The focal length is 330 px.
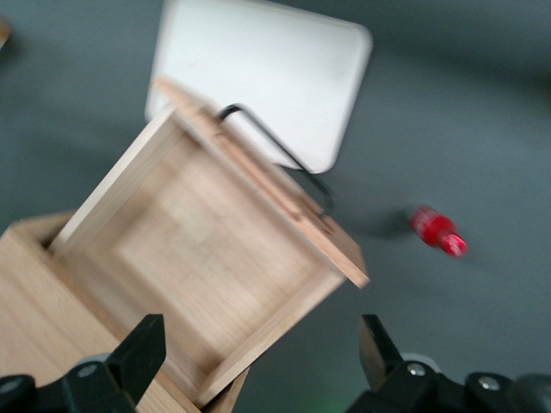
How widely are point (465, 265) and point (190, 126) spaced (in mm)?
563

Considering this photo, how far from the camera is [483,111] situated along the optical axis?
573 millimetres

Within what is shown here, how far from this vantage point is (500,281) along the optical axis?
615mm

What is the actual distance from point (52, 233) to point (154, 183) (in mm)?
134

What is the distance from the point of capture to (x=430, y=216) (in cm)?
53.3

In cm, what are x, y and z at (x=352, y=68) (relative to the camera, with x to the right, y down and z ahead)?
(13.1, -24.9, 59.3)

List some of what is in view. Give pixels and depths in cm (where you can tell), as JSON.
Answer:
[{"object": "handle", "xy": [280, 145]}, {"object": "drawer", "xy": [207, 258], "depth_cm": 40.1}]

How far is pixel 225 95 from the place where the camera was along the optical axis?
63.4cm

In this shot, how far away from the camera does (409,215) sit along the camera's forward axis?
2.034 feet

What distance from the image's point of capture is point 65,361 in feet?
1.167

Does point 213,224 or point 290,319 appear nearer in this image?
point 290,319

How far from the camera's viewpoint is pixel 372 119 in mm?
602

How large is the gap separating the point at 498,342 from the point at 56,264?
29.40 inches

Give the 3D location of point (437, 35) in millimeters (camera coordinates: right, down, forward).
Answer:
(272, -295, 565)

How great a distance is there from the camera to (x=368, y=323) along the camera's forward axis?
0.128 m

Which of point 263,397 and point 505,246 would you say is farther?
point 263,397

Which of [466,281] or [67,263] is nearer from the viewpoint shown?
[67,263]

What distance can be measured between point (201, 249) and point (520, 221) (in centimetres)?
56.2
